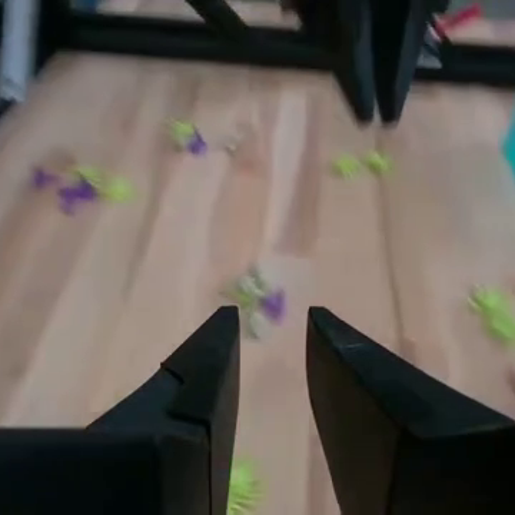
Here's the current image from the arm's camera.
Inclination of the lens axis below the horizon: 50°
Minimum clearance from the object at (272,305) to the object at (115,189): 14.8 centimeters
